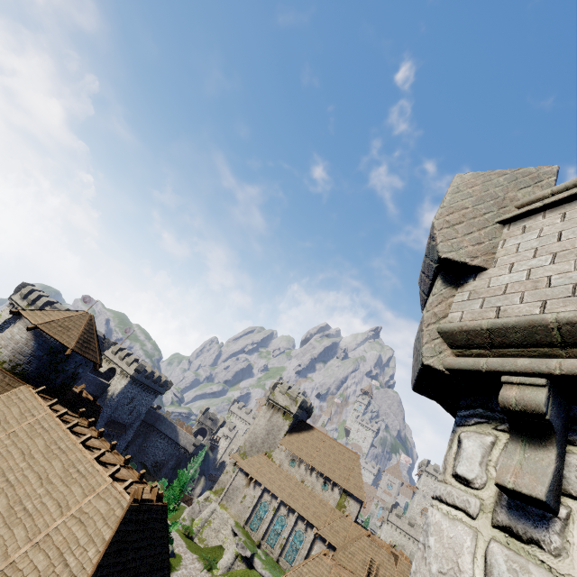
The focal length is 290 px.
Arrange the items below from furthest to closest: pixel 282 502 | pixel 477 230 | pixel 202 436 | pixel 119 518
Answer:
pixel 202 436 → pixel 282 502 → pixel 119 518 → pixel 477 230

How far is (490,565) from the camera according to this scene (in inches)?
80.9

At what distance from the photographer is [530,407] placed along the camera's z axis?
2221 mm

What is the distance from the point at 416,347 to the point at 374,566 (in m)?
36.4

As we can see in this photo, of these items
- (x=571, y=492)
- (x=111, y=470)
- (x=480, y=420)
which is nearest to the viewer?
(x=571, y=492)

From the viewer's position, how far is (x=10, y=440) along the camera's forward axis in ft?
45.3

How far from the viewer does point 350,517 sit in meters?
38.4

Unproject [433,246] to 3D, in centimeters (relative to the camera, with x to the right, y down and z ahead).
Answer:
(195, -56, 388)

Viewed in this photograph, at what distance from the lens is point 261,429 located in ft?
168

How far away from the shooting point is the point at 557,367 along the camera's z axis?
219cm

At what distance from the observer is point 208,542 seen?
39906 mm

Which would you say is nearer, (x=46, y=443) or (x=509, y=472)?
(x=509, y=472)

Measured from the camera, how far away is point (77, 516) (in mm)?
11391

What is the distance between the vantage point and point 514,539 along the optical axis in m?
2.05

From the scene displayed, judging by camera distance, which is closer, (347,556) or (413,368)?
(413,368)

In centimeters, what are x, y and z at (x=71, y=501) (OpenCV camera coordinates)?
(-888, 874, 1182)

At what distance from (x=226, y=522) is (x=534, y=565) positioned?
170 ft

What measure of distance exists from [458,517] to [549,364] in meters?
1.45

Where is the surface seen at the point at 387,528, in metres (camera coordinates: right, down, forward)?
(23.20, 56.48, 67.81)

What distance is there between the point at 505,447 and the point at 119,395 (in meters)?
63.5

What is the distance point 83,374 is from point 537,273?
81.5ft

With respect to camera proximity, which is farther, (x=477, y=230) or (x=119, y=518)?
(x=119, y=518)

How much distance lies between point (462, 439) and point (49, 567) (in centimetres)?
1478
